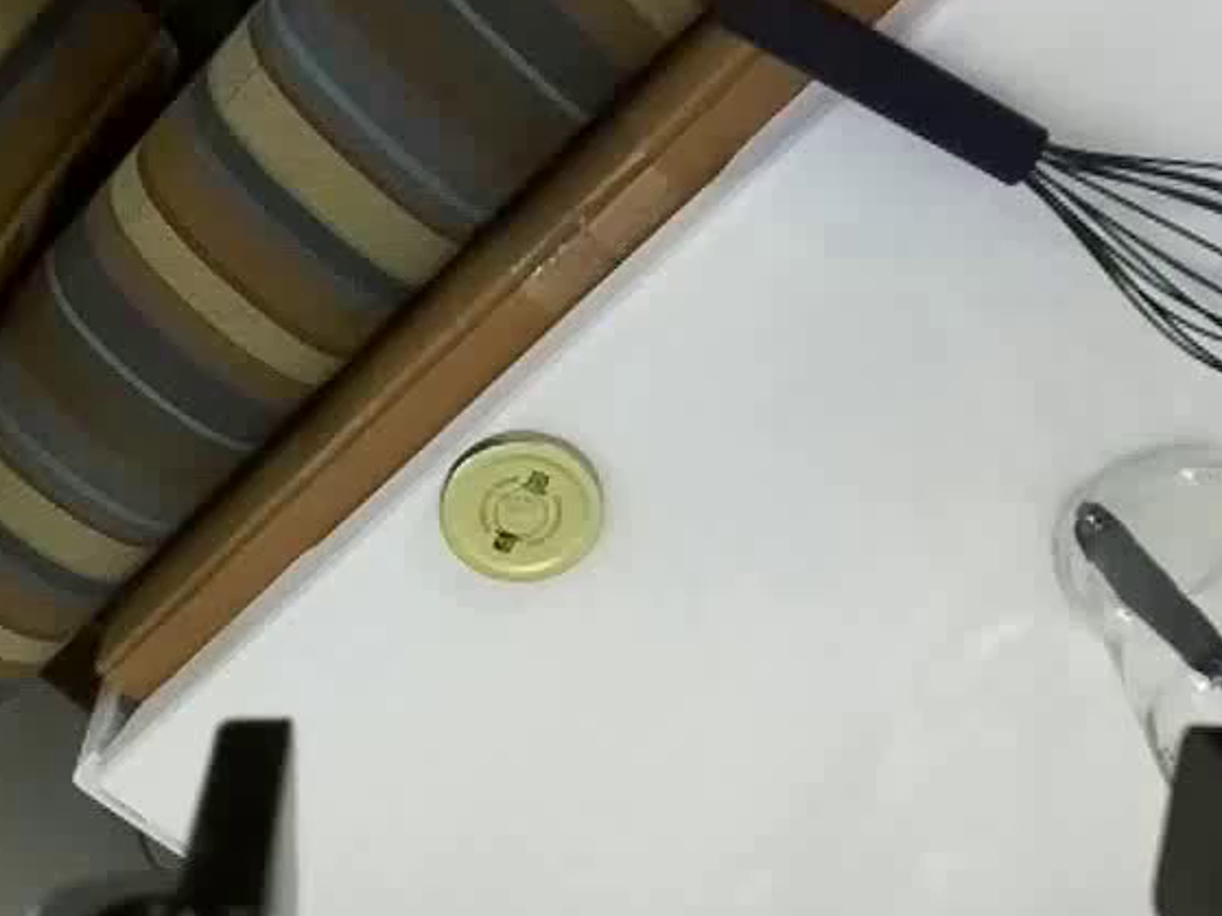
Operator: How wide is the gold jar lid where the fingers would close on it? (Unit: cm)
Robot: 6.5
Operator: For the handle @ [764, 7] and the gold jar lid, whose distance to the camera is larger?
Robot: gold jar lid
